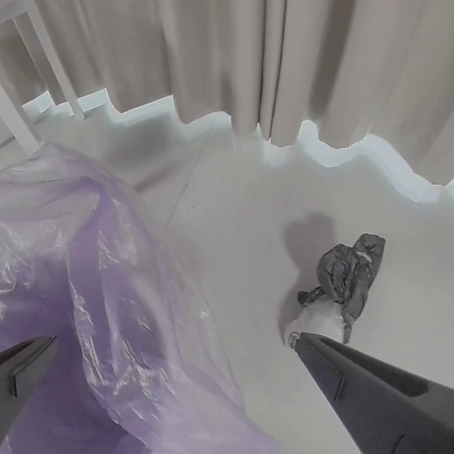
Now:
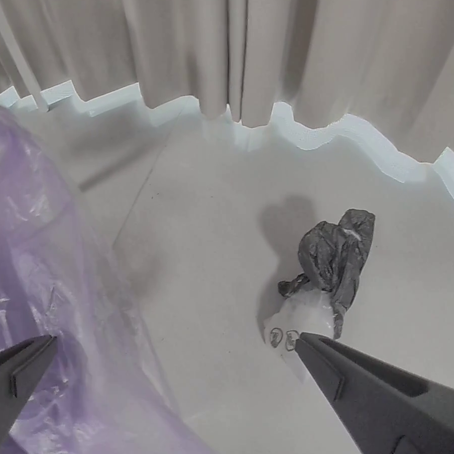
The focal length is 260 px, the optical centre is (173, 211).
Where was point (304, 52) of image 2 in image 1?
[331, 78]
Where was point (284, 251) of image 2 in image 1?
[304, 264]
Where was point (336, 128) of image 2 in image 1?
[358, 147]
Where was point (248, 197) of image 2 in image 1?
[274, 213]
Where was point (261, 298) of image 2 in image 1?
[283, 305]
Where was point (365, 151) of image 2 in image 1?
[383, 170]
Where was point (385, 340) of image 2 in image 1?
[389, 347]
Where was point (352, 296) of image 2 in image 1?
[360, 308]
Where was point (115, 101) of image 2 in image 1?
[148, 112]
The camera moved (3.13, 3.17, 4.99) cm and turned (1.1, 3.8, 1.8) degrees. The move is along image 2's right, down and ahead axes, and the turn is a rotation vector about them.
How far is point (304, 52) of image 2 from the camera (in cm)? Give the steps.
Same point in image 1: (331, 78)
Lens distortion: too large to triangulate
Depth by eye ≈ 40.9 cm
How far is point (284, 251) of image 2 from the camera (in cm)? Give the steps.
Same point in image 1: (304, 264)
Lens distortion: too large to triangulate
Depth by eye ≈ 38.4 cm
